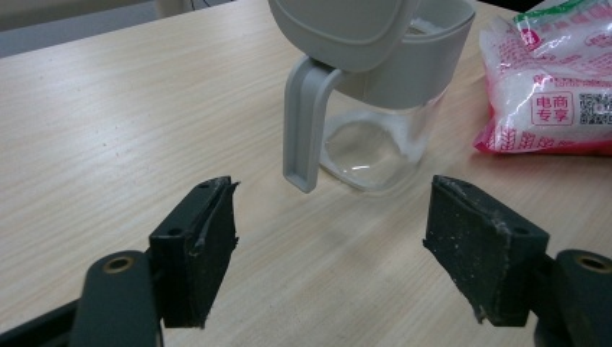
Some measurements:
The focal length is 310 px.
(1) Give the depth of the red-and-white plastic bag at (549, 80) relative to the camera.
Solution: 22.0 cm
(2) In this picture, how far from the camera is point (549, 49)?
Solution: 29.1 cm
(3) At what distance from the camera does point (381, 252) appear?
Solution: 17.9 cm
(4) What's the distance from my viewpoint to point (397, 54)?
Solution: 13.7 cm
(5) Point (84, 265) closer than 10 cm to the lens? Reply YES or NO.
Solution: NO
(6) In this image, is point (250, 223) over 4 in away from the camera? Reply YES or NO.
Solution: YES
